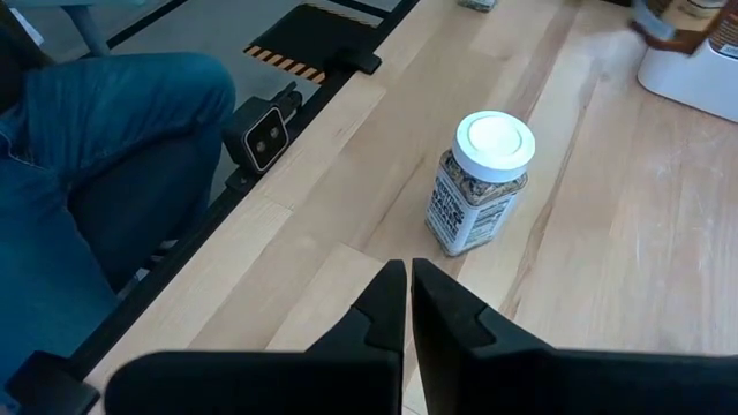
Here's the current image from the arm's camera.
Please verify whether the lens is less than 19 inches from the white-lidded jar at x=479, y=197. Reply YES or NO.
YES.
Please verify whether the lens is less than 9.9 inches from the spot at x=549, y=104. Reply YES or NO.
NO.
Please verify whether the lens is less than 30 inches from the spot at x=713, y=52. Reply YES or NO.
YES.
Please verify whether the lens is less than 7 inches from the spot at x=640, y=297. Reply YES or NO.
NO.
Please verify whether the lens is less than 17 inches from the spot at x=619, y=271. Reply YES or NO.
YES.
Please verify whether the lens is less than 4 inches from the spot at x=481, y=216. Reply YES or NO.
NO.
